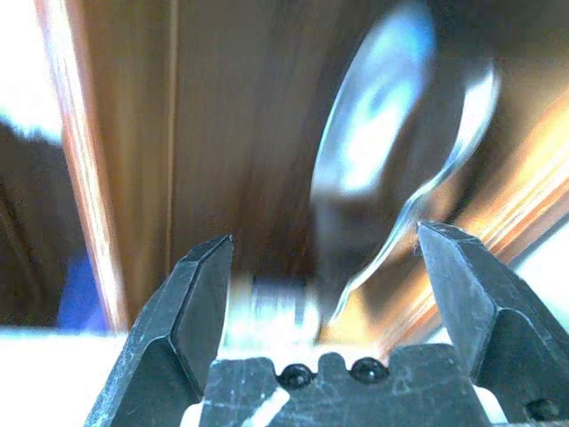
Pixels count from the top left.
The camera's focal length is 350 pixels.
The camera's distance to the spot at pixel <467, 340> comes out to 8 cm.
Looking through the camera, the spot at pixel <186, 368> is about 7 cm away.
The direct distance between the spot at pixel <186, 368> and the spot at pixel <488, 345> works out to 6 cm.
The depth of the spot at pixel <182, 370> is 7 cm.
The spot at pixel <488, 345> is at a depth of 7 cm.
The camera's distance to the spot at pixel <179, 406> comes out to 7 cm.
